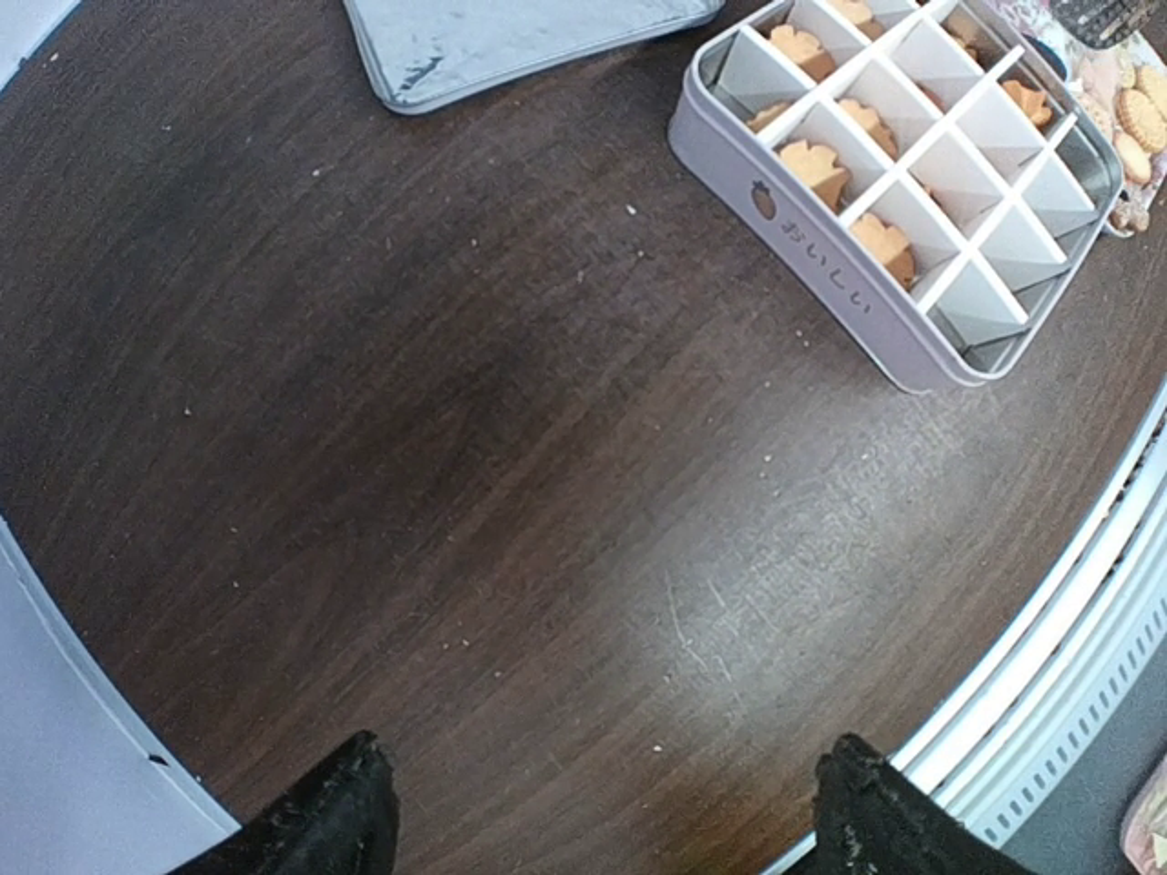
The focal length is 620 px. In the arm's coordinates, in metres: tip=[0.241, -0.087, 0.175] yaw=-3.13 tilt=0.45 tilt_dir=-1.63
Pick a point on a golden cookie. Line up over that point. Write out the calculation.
Golden cookie: pixel (812, 163)
Where the gripper would land: (592, 587)
Error right in the picture ≈ 0.093 m
Error up in the picture ≈ 0.182 m
Picture right, in the arm's axes = (cos(yaw), sin(yaw)) = (cos(-3.13), sin(-3.13)) = (-1.000, -0.012)
Picture up, in the arm's axes = (-sin(yaw), cos(yaw)) = (0.012, -1.000)
Move = error right * picture right + error up * picture up = 0.093 * (-1.000, -0.012) + 0.182 * (0.012, -1.000) = (-0.091, -0.183) m
Target = tip + move = (0.241, -0.087) + (-0.091, -0.183) = (0.150, -0.270) m
Length of the move = sqrt((-0.091)^2 + (-0.183)^2) = 0.204 m
Lined up already (within 0.02 m)? 0.204 >= 0.02, so no
